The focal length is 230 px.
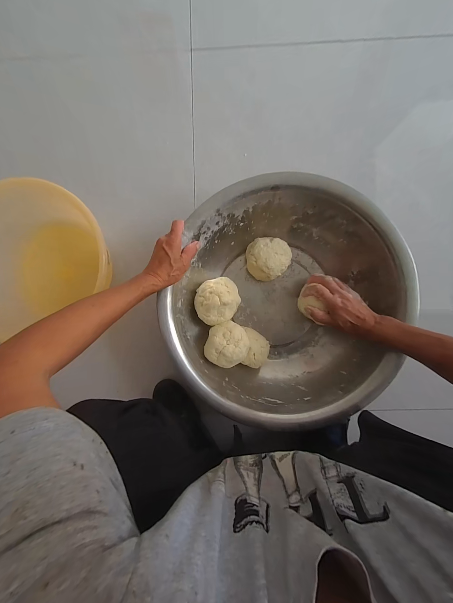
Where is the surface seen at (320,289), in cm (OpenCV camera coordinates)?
(16.2, -2.0, 40.3)

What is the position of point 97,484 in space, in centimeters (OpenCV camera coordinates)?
(-8.5, 12.1, 15.3)

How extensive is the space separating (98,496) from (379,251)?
49.0 centimetres

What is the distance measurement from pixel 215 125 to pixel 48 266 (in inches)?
18.56

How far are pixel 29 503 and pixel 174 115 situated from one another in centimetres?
63.8

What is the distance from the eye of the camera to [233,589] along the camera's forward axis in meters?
0.150

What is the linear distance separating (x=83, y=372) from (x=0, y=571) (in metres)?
0.409

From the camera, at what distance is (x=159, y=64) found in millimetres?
483

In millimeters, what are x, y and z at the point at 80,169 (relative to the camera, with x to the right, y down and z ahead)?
(-316, -285, 502)

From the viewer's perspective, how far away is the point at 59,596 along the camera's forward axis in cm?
10.2

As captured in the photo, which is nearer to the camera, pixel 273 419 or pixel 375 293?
pixel 273 419

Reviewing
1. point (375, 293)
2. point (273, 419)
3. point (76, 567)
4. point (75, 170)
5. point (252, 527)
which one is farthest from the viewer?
point (75, 170)

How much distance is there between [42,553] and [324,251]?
53.1 centimetres

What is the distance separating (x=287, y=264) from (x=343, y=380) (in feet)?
0.787

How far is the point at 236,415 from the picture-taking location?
39.5cm

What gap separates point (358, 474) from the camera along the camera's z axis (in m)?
0.210

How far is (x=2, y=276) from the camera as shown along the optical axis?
17.88 inches

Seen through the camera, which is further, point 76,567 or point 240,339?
point 240,339

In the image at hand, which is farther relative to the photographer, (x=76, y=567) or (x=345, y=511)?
(x=345, y=511)

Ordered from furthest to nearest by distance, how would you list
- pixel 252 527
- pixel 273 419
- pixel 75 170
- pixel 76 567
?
pixel 75 170 → pixel 273 419 → pixel 252 527 → pixel 76 567

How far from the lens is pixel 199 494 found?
215 mm

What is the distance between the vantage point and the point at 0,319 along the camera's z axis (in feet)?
1.464

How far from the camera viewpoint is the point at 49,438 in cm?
15.4
